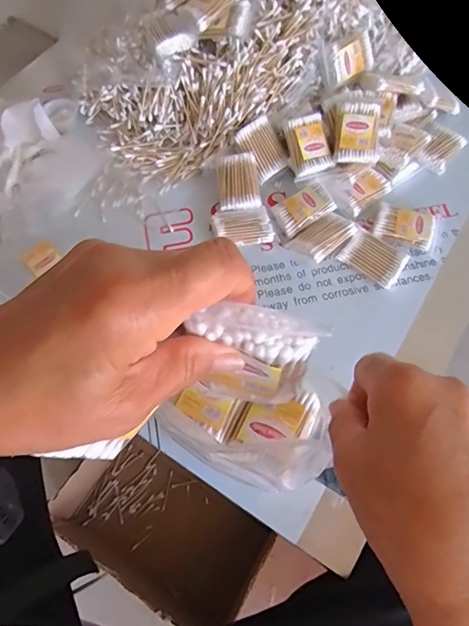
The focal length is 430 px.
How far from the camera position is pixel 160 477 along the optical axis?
86.5cm

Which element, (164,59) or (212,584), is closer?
(164,59)

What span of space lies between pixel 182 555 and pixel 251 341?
30.74 inches

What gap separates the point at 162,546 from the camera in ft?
2.673

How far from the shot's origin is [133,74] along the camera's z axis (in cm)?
58.6

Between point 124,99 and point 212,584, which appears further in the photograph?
point 212,584

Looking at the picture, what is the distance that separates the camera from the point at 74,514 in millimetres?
816

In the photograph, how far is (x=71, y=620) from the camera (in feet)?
1.190

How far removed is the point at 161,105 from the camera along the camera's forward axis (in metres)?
0.600

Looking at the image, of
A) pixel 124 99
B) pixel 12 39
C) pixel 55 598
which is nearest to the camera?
pixel 55 598

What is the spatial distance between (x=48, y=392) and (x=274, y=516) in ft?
1.225

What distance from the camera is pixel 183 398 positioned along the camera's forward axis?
33.4cm

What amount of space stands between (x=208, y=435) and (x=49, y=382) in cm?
20.6

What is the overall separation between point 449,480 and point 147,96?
0.602 m

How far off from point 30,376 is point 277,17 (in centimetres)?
60.0

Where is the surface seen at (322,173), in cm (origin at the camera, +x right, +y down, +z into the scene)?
(11.7, -18.6, 57.0)

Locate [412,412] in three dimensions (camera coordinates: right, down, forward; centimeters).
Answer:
(7.6, 4.3, 18.3)

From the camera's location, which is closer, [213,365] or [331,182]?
[213,365]

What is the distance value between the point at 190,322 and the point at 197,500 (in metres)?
0.760

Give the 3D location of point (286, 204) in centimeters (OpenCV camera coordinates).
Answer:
(6.9, -14.4, 56.8)

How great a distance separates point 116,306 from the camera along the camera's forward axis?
0.440 ft

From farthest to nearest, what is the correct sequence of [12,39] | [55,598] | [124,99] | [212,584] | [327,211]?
[12,39] > [212,584] > [124,99] > [327,211] > [55,598]

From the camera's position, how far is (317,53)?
0.575 metres
